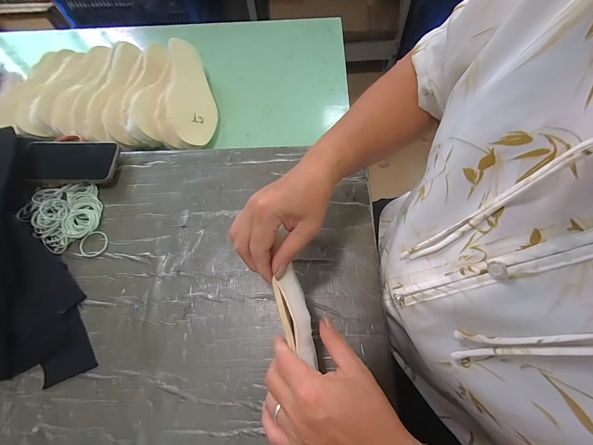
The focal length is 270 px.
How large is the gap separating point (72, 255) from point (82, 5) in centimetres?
163.7

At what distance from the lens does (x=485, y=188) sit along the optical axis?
0.209 metres

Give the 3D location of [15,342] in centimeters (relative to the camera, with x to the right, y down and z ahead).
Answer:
(-36.8, 15.7, 35.9)

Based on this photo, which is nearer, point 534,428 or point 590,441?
point 590,441

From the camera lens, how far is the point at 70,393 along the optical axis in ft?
1.110

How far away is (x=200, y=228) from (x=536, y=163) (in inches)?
15.36

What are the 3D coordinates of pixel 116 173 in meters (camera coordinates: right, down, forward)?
(-0.307, -0.083, 0.468)

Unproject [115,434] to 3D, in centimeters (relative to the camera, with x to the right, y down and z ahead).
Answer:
(-20.9, 24.5, 31.8)

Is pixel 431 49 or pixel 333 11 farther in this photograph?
pixel 333 11

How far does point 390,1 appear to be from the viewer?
1.287 meters

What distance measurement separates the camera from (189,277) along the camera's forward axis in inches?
15.29

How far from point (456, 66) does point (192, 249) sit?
15.11 inches

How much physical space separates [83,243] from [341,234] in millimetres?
392

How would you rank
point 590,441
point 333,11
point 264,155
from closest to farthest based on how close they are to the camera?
1. point 590,441
2. point 264,155
3. point 333,11

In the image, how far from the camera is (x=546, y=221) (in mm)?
186

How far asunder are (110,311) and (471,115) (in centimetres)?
46.8

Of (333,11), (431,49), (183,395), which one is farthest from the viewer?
(333,11)

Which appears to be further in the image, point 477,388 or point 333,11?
point 333,11

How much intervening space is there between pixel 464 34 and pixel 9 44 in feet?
4.116

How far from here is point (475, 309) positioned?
208 millimetres

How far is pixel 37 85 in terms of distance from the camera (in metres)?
0.561

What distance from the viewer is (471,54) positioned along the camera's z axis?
0.238 m

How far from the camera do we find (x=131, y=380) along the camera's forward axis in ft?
1.116
